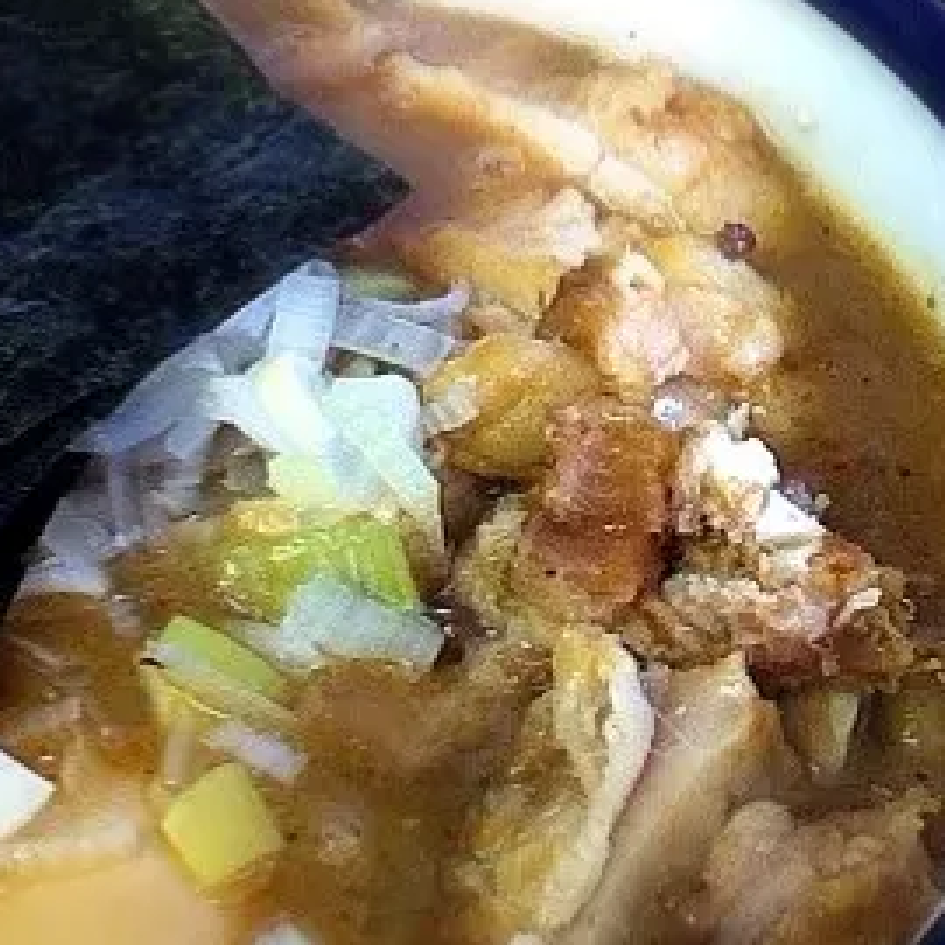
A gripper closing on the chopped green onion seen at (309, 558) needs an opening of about ten millimetres.
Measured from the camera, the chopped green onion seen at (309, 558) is three hundred sixty-one millimetres away.
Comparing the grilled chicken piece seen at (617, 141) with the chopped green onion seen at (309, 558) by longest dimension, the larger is the grilled chicken piece.
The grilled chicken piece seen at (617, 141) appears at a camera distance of four hundred four millimetres.
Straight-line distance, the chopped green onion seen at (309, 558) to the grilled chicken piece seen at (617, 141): seventy-four millimetres.
